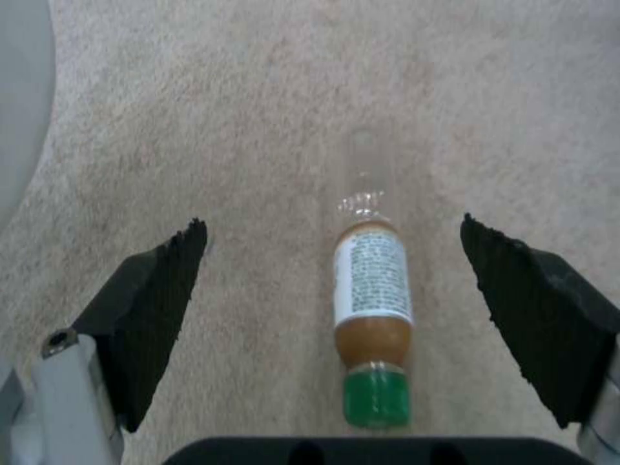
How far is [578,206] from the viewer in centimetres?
24.5

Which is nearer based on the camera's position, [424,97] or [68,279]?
[68,279]

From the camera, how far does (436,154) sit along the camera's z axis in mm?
282

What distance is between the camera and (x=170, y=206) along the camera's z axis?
11.13 inches

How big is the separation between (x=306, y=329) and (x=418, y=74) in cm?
23.9

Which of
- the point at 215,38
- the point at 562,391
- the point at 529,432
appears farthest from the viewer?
the point at 215,38

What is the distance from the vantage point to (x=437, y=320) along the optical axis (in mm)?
214

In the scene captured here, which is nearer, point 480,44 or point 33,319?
point 33,319

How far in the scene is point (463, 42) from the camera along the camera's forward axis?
1.151 feet

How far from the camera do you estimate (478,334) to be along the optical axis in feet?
0.68

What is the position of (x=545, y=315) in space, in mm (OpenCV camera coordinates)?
(63, 17, 84)

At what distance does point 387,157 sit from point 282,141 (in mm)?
100

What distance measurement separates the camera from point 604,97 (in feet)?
0.97

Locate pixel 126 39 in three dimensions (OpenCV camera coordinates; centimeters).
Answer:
(-24.3, -18.9, 41.3)

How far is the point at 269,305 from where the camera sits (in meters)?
0.23

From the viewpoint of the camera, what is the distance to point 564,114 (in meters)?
0.29

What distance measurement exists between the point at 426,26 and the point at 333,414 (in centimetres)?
34.1

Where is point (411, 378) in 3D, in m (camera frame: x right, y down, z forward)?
(0.064, 0.070, 0.198)

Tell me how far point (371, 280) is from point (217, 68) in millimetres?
289

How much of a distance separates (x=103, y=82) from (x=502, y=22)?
471 mm

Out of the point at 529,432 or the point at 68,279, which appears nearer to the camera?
the point at 529,432

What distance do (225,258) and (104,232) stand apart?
4.58 inches

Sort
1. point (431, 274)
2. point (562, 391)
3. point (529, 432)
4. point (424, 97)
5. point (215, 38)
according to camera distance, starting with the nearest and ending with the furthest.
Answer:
point (562, 391) < point (529, 432) < point (431, 274) < point (424, 97) < point (215, 38)
